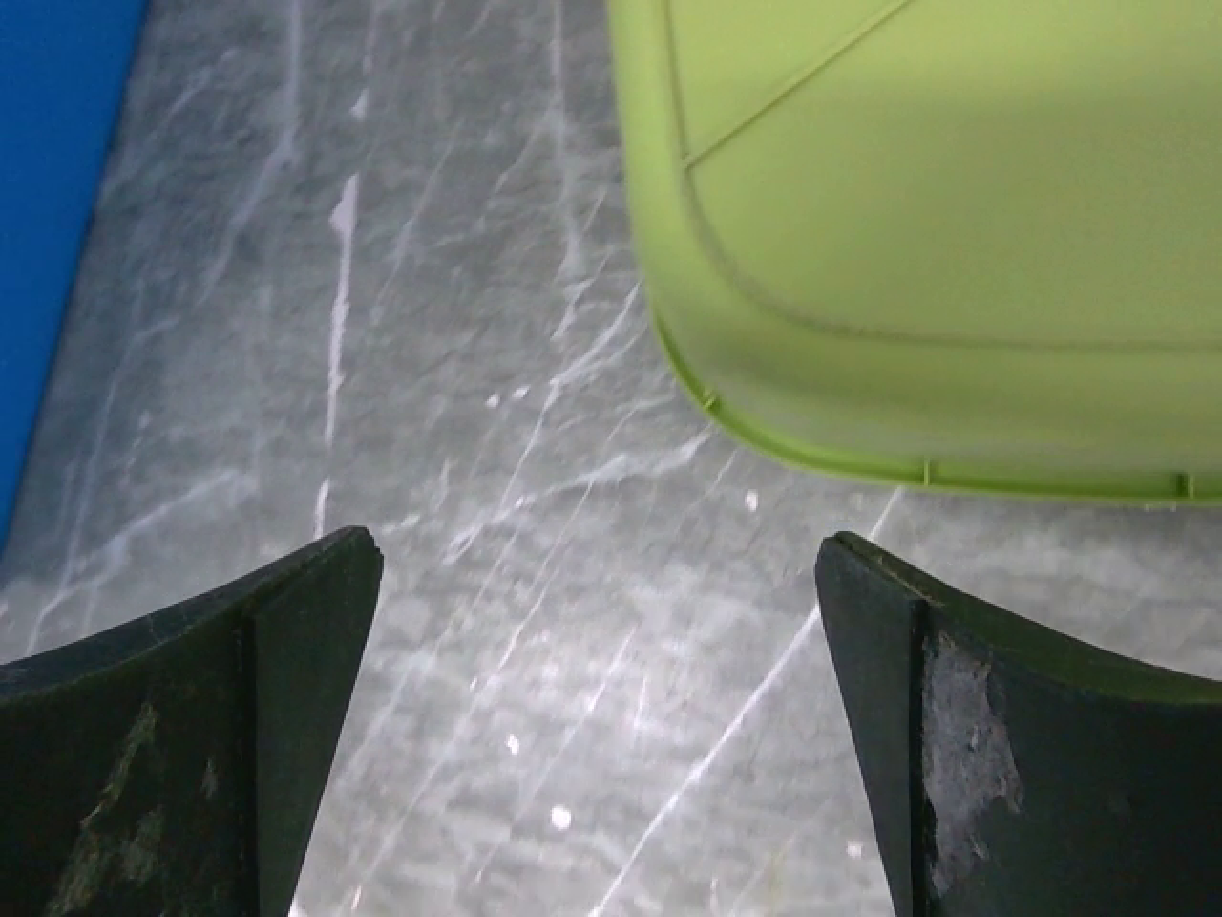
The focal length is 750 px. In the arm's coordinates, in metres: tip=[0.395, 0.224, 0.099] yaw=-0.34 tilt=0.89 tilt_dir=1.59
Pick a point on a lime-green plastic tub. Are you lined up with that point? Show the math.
Lime-green plastic tub: at (927, 220)
Going straight down, the gripper lands at: (725, 492)
Gap right in the picture ≈ 0.056 m
Gap up in the picture ≈ 0.059 m
Picture right, in the arm's axes = (cos(yaw), sin(yaw)) = (cos(-0.34), sin(-0.34)) = (0.943, -0.333)
Picture up, in the arm's axes = (-sin(yaw), cos(yaw)) = (0.333, 0.943)
Move = gap right * picture right + gap up * picture up = 0.056 * (0.943, -0.333) + 0.059 * (0.333, 0.943) = (0.072, 0.037) m
New position = tip + move = (0.395, 0.224) + (0.072, 0.037) = (0.467, 0.261) m
Length of the move = sqrt(0.072^2 + 0.037^2) = 0.081 m
Lined up (within 0.02 m)? 0.081 >= 0.02, so no
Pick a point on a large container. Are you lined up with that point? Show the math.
Large container: at (65, 52)
Going straight down, the gripper lands at: (725, 492)
Gap right in the picture ≈ -0.239 m
Gap up in the picture ≈ 0.154 m
Picture right, in the arm's axes = (cos(yaw), sin(yaw)) = (cos(-0.34), sin(-0.34)) = (0.943, -0.333)
Picture up, in the arm's axes = (-sin(yaw), cos(yaw)) = (0.333, 0.943)
Move = gap right * picture right + gap up * picture up = -0.239 * (0.943, -0.333) + 0.154 * (0.333, 0.943) = (-0.174, 0.225) m
New position = tip + move = (0.395, 0.224) + (-0.174, 0.225) = (0.221, 0.449) m
Length of the move = sqrt((-0.174)^2 + 0.225^2) = 0.284 m
Lined up (within 0.02 m)? 0.284 >= 0.02, so no
